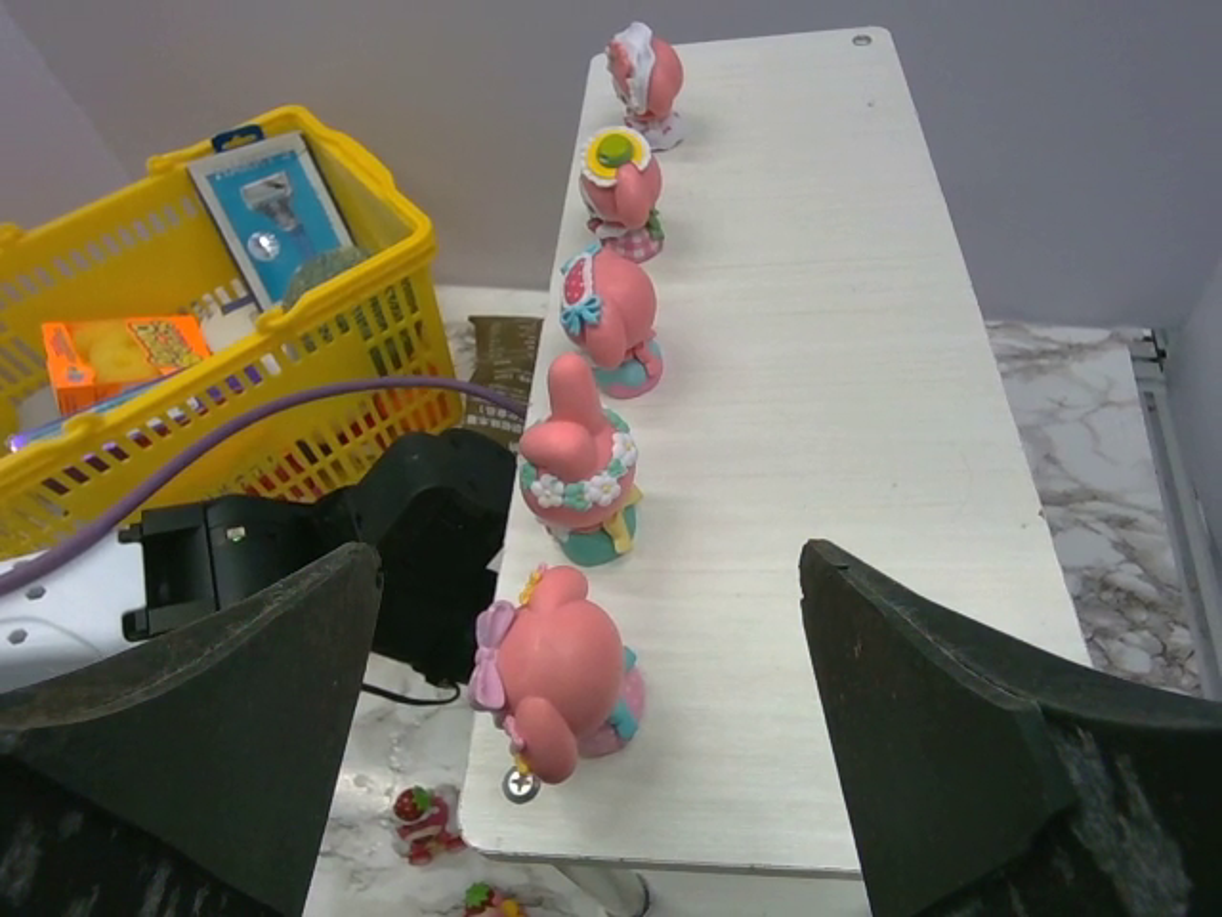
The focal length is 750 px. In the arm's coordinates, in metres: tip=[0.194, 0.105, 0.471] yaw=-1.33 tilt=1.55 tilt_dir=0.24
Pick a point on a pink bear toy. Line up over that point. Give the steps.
Pink bear toy: pixel (558, 679)
Where the gripper would land: (697, 894)
Offset right in the image ~ -0.017 m
Offset up in the image ~ 0.001 m
Image right, in the arm's axes = (cos(yaw), sin(yaw)) = (cos(-1.33), sin(-1.33)) = (0.238, -0.971)
Image up, in the arm's axes = (-sin(yaw), cos(yaw)) = (0.971, 0.238)
Move = offset right * image right + offset up * image up = -0.017 * (0.238, -0.971) + 0.001 * (0.971, 0.238) = (-0.003, 0.017) m
New position = tip + move = (0.194, 0.105) + (-0.003, 0.017) = (0.191, 0.122) m
Distance to move = sqrt((-0.003)**2 + 0.017**2) = 0.017 m
Lined up to begin with (within 0.02 m)? 0.017 < 0.02, so yes
